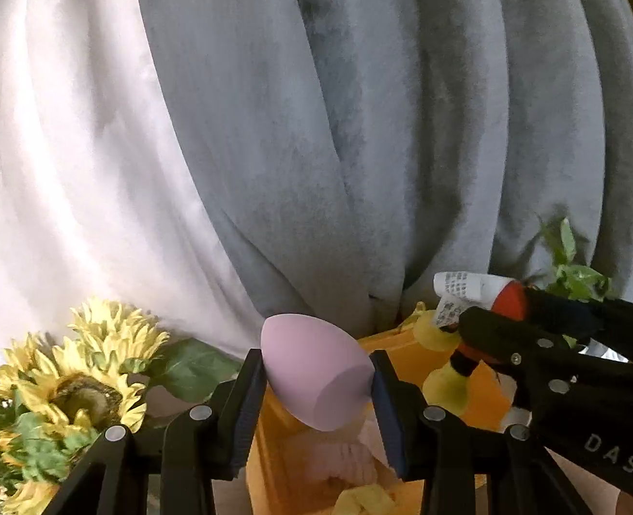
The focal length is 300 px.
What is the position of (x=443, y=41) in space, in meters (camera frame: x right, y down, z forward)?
(0.122, -0.214, 0.215)

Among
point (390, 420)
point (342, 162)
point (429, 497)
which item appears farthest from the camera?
point (342, 162)

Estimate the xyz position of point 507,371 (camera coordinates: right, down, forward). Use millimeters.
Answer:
(75, 43, 92)

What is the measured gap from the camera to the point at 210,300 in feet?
0.965

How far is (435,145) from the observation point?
0.956 ft

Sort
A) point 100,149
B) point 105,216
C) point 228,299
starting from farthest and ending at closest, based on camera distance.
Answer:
point 228,299, point 105,216, point 100,149

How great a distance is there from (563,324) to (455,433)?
0.098m

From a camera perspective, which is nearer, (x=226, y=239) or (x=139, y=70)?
(x=139, y=70)

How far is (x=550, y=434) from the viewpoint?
0.186ft

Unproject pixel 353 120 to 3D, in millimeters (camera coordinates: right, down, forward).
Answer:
(31, -120, 239)

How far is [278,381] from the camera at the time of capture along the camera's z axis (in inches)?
3.84

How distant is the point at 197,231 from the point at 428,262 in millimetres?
263

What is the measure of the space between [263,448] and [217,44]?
0.344 meters

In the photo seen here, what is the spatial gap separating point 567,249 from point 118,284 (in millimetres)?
505

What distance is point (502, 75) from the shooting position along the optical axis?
199 mm

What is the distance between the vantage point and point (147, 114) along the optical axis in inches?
9.42

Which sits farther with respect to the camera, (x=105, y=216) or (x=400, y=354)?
(x=400, y=354)

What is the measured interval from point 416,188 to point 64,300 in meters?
0.439

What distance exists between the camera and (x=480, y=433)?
0.208ft

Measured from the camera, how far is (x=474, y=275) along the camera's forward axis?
4.78 inches

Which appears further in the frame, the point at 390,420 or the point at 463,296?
the point at 463,296

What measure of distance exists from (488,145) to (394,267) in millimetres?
177

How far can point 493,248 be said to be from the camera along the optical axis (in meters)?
0.393
